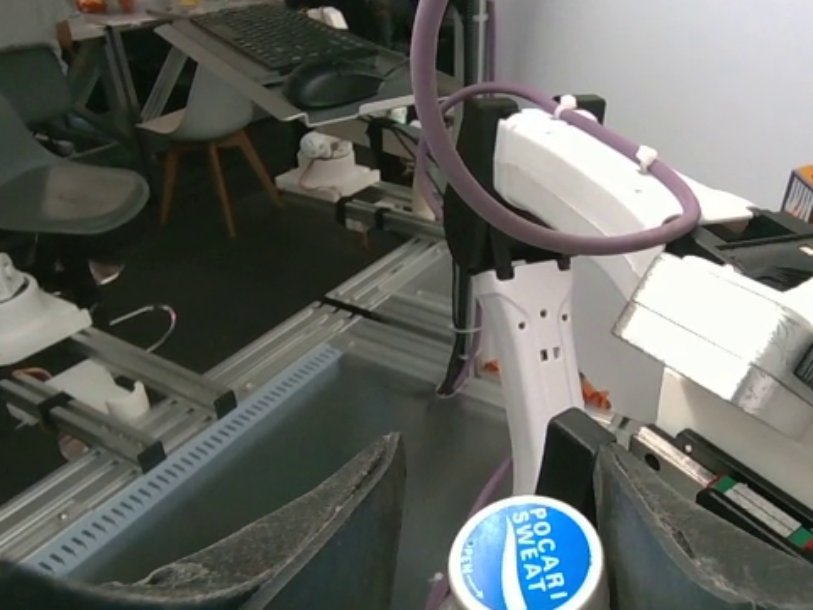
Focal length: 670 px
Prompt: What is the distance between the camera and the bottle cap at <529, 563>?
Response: approximately 4.8 in

